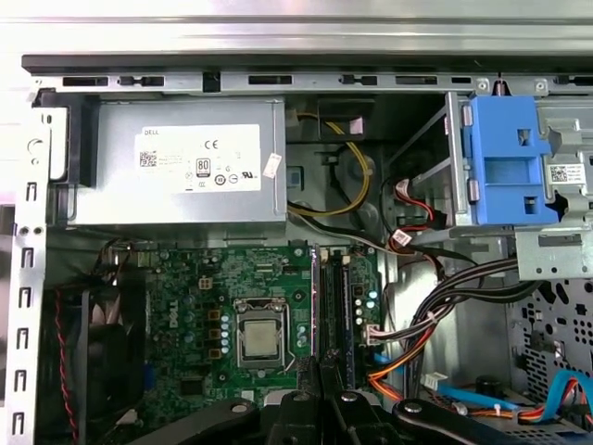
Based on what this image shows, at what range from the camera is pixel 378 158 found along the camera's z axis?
38.3cm

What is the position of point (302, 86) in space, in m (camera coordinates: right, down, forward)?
(0.005, -0.087, 0.226)

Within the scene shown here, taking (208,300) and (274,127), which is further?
(208,300)

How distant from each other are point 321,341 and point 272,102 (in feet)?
0.744

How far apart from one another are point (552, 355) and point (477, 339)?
0.218 feet

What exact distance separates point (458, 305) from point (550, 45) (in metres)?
0.250

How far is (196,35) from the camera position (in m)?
0.218

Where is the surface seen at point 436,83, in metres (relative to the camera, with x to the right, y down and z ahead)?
(0.090, -0.091, 0.231)

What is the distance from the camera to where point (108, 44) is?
0.215 m

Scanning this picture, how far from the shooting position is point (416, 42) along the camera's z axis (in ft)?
0.737

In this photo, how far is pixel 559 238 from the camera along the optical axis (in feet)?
0.748

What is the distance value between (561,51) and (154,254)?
360 mm

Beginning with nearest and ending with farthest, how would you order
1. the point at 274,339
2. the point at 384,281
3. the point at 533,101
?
1. the point at 533,101
2. the point at 274,339
3. the point at 384,281

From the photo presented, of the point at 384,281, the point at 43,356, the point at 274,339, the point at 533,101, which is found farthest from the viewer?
the point at 384,281

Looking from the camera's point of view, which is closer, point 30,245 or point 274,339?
point 30,245

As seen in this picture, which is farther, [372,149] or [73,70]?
[372,149]

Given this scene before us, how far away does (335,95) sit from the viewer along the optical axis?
0.768 feet

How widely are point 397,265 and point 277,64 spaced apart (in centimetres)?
24.2

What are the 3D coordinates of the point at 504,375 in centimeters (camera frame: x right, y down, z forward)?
(21.8, 15.4, 37.9)

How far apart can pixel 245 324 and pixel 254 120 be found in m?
0.200

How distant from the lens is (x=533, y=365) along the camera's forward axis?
0.359 metres

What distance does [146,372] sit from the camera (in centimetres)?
34.7

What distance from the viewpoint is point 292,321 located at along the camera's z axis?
35.8 centimetres
